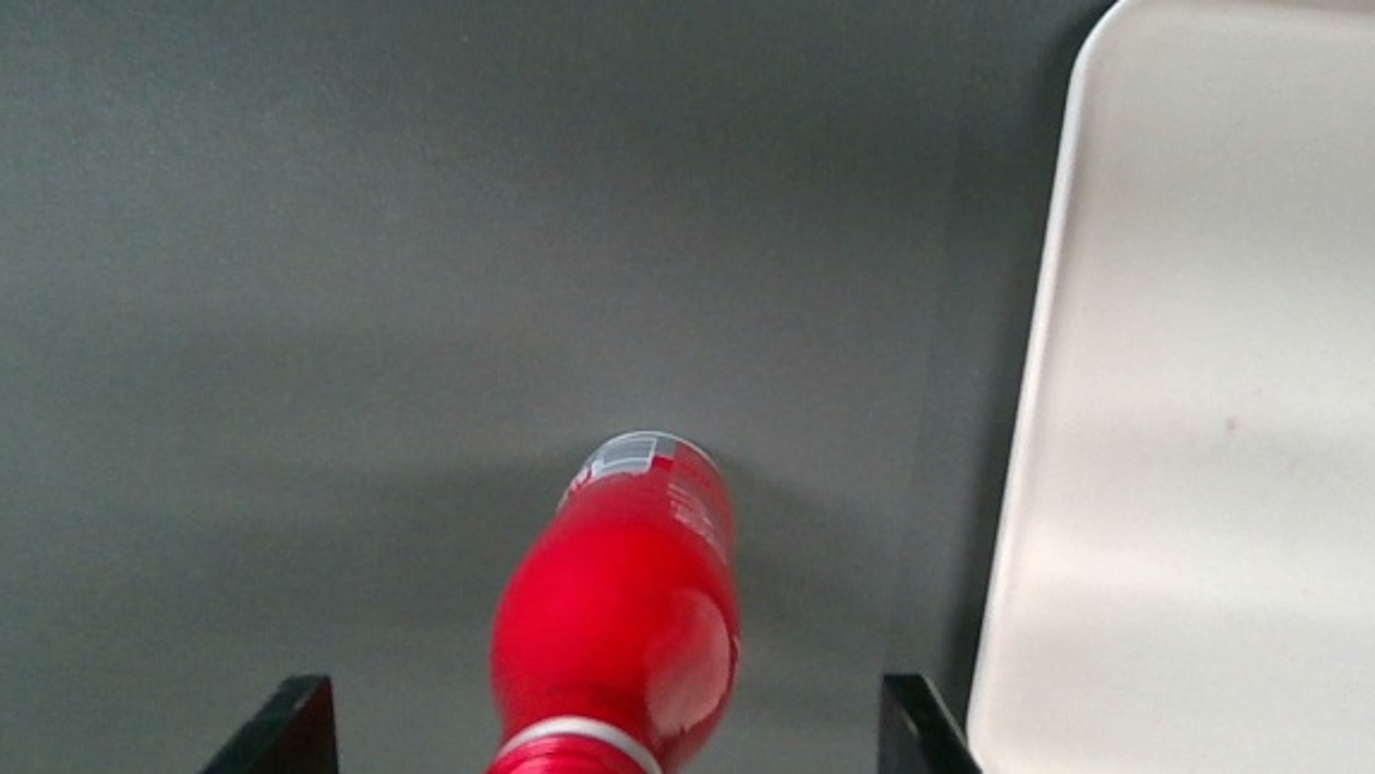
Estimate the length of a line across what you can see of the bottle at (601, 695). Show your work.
Real size ≈ 4.1 cm
Opposite edges: (492, 677), (719, 716)
Apparent size = √((719 − 492)² + (716 − 677)²) = 230 px
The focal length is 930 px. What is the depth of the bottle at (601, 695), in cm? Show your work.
Depth = focal length × real size ÷ apparent size = 930 × 4.1 ÷ 230 = 16.6 cm
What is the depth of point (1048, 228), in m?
0.280
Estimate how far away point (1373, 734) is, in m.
0.292
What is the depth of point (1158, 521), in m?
0.287
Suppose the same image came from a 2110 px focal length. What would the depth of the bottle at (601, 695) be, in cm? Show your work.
Depth = focal length × real size ÷ apparent size = 2110 × 4.1 ÷ 230 = 37.6 cm
